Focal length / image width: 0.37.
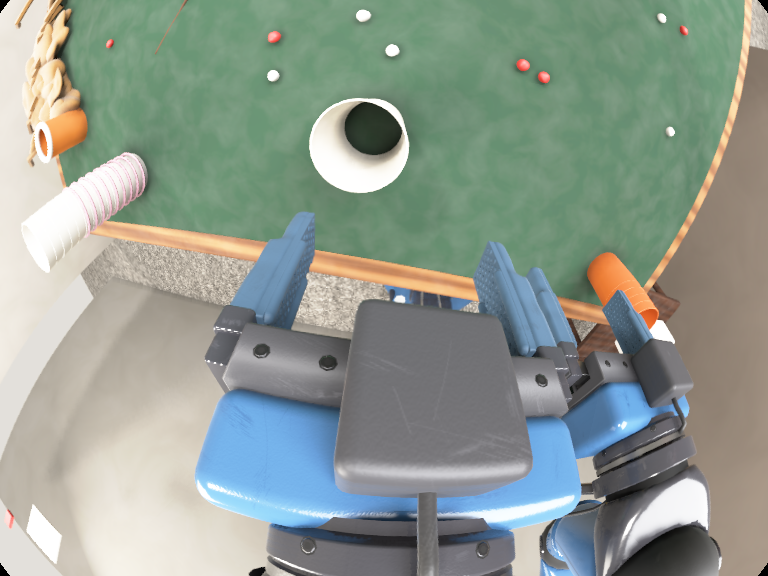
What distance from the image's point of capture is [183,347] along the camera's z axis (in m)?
1.48

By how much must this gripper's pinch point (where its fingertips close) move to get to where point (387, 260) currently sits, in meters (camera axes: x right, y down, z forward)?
(-0.002, -0.027, 0.364)

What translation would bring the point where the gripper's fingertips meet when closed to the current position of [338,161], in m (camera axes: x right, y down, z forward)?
(-0.066, -0.136, 0.175)

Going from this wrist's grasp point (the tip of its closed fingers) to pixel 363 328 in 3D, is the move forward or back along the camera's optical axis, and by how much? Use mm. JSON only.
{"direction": "back", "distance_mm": 105}

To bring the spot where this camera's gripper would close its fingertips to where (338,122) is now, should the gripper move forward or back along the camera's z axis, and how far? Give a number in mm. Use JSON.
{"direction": "forward", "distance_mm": 176}

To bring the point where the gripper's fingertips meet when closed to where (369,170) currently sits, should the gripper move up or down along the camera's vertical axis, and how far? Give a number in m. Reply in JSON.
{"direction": "up", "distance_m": 0.129}

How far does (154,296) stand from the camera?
67.18 inches

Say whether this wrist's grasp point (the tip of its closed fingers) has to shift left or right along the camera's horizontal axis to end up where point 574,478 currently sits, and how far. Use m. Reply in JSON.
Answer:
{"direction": "right", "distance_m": 0.039}

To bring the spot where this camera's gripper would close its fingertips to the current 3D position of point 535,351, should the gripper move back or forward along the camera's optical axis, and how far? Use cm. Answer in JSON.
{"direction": "back", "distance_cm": 6.2}

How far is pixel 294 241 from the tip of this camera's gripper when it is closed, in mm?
60

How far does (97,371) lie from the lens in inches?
44.69

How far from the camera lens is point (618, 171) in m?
0.34

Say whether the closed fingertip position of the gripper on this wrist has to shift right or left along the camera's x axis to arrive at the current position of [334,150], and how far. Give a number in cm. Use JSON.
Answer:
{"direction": "left", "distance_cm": 7.2}

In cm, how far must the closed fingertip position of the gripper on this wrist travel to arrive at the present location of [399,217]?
31.9

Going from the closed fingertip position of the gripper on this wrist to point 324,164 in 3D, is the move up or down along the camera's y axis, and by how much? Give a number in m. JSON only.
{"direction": "up", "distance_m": 0.118}

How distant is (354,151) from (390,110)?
15.4 cm

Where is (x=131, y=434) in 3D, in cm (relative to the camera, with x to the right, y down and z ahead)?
(-138.7, 80.4, 97.3)

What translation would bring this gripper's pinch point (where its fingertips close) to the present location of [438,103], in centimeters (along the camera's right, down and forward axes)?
(6.7, -23.4, 17.8)

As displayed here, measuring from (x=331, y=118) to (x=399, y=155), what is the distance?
0.308 ft

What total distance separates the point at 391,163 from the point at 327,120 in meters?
0.10
